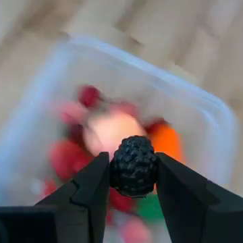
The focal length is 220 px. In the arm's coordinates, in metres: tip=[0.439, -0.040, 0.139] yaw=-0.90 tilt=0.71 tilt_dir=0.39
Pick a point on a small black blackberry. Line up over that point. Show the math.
Small black blackberry: at (133, 165)
Spot straight below the gripper: (132, 162)
Error right in the picture ≈ -0.002 m
Error up in the picture ≈ -0.003 m
Picture right, in the arm's axes = (cos(yaw), sin(yaw)) = (cos(-0.90), sin(-0.90)) = (0.622, -0.783)
Picture up, in the arm's axes = (-sin(yaw), cos(yaw)) = (0.783, 0.622)
Move = error right × picture right + error up × picture up = -0.002 × (0.622, -0.783) + (-0.003) × (0.783, 0.622) = (-0.004, 0.000) m
New position = tip + move = (0.439, -0.040) + (-0.004, 0.000) = (0.435, -0.040) m
Distance to move = √((-0.004)² + 0.000²) = 0.004 m
Lined up to begin with (within 0.02 m)? 0.004 < 0.02, so yes
